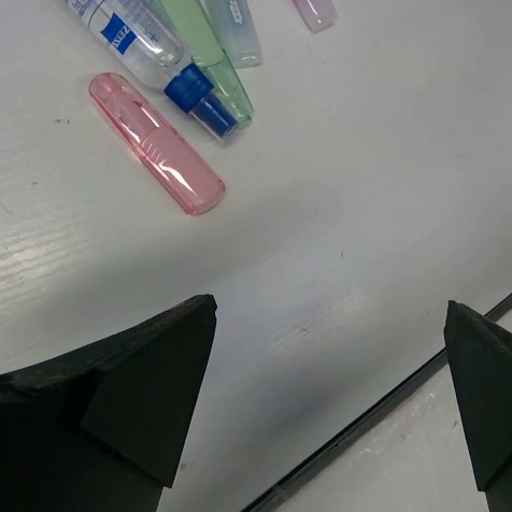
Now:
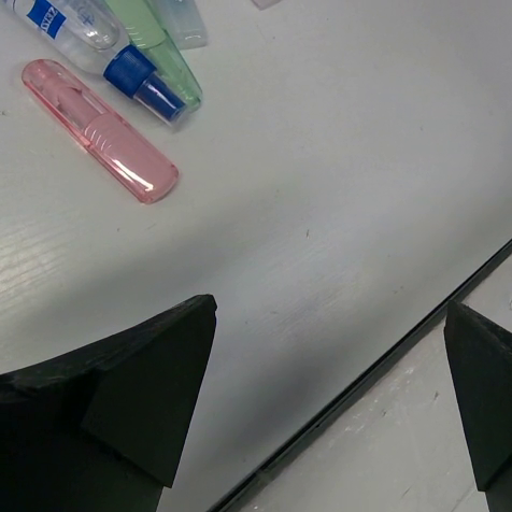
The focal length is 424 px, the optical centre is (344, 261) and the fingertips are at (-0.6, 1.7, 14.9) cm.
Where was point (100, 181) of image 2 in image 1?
[150, 191]
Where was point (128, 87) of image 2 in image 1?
[186, 103]
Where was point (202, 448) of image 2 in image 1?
[224, 458]
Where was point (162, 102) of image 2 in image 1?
[217, 119]
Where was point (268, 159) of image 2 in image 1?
[309, 178]
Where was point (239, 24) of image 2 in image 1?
[292, 46]
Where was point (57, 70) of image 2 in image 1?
[121, 84]
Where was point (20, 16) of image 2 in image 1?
[94, 32]
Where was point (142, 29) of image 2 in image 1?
[202, 48]
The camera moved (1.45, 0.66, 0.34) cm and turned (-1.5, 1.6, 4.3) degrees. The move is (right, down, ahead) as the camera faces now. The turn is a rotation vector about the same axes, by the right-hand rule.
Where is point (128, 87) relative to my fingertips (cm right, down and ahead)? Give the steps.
Match in image 1: (186, 103)
Lens distortion: small
Without the rotation = (186, 103) rotated by (1.5, -1.6, -4.3) degrees = (159, 101)
Disparity in x = 159 - 128 = 31 px
Pixels from centre = 159 - 344 = -185 px
Depth = (focal length × move right - pixels from centre × move ahead) / disparity = (424 × 1.45 - (-185) × 0.34) / 31 = (614.8 - (-62.9)) / 31 = 677.7 / 31 = 21.9 cm
Right of the camera ≈ -11.3 cm
Down from the camera ≈ -9.1 cm
Offset = (right, down, depth) - fingertips = (-11.3, -9.1, 21.9) - (-0.6, 1.7, 14.9) = (-10.7, -10.8, 7.0) cm
Would closing now pinch that exact spot? no
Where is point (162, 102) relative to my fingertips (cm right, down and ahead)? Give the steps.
Match in image 1: (217, 119)
Lens distortion: small
Without the rotation = (217, 119) rotated by (1.5, -1.6, -4.3) degrees = (192, 116)
Disparity in x = 192 - 162 = 30 px
Pixels from centre = 192 - 344 = -152 px
Depth = (focal length × move right - pixels from centre × move ahead) / disparity = (424 × 1.45 - (-152) × 0.34) / 30 = (614.8 - (-51.68)) / 30 = 666.48 / 30 = 22.2 cm
Right of the camera = (x - centre x) × depth / focal length = (162 - 344) × 22.2 / 424 = -9.5 cm
Down from the camera = (y - centre y) × depth / focal length = (102 - 261) × 22.2 / 424 = -8.3 cm
Offset = (right, down, depth) - fingertips = (-9.5, -8.3, 22.2) - (-0.6, 1.7, 14.9) = (-8.9, -10.0, 7.3) cm
Would closing now pinch that exact spot? no
